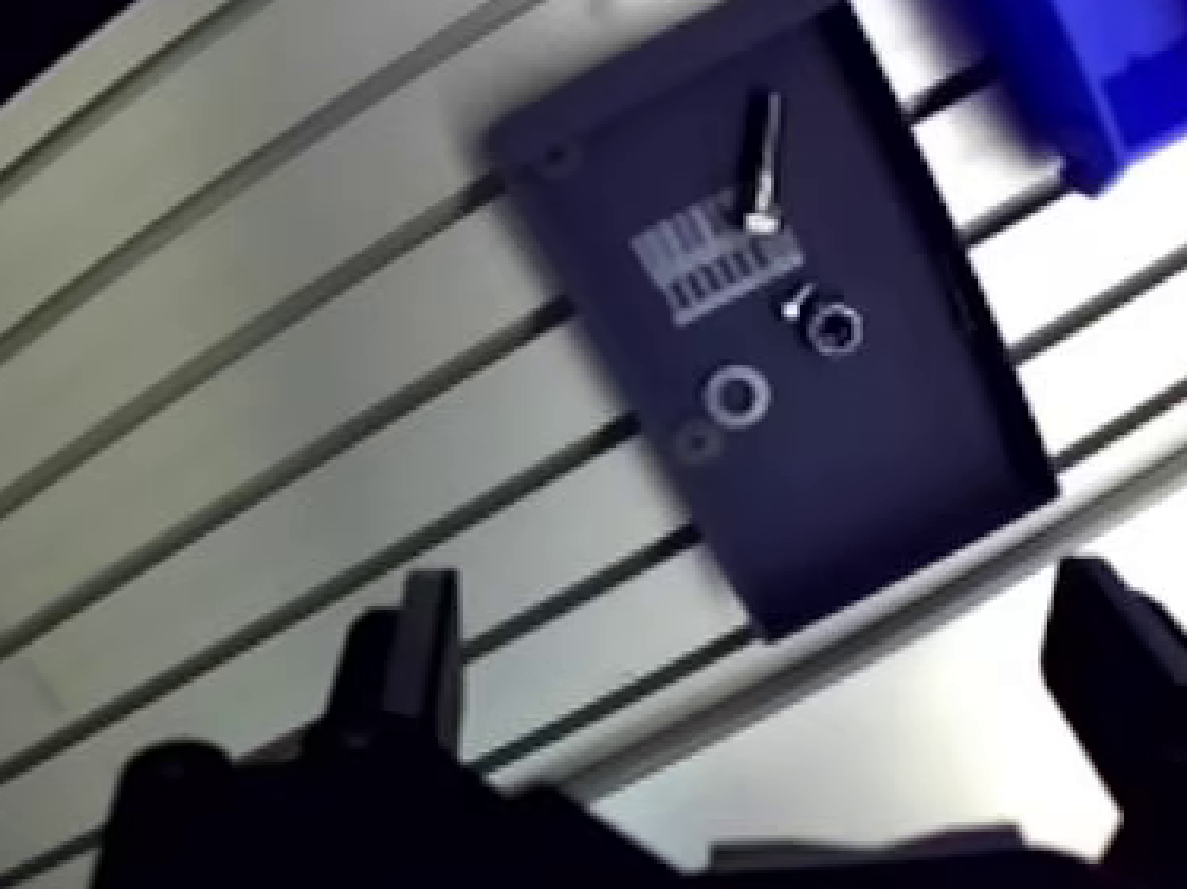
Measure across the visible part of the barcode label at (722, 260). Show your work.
True size ≈ 3.7 cm
Edge pixels: (693, 203), (741, 296)
Apparent size = √((741 - 693)² + (296 - 203)²) = 105 px
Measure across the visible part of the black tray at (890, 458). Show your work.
True size ≈ 13.0 cm
Edge pixels: (620, 388), (950, 220)
Apparent size = √((950 - 620)² + (388 - 220)²) = 370 px
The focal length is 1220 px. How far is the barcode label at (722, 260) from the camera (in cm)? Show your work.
Depth = focal length × true size / apparent size = 1220 × 3.7 / 105 = 43.0 cm
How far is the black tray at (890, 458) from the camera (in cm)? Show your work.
Depth = focal length × true size / apparent size = 1220 × 13.0 / 370 = 42.9 cm
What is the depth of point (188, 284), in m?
0.425
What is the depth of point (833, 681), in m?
0.469
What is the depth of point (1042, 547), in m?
0.452
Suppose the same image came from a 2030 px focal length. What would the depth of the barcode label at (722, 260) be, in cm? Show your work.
Depth = focal length × true size / apparent size = 2030 × 3.7 / 105 = 71.5 cm
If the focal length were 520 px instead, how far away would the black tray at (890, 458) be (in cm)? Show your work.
Depth = focal length × true size / apparent size = 520 × 13.0 / 370 = 18.3 cm
